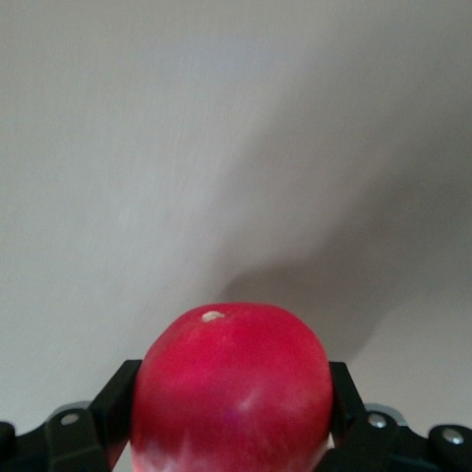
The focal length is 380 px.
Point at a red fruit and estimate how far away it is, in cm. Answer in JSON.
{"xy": [233, 388], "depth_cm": 11.6}
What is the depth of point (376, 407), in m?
0.118
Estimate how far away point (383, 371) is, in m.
0.207
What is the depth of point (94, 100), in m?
0.193
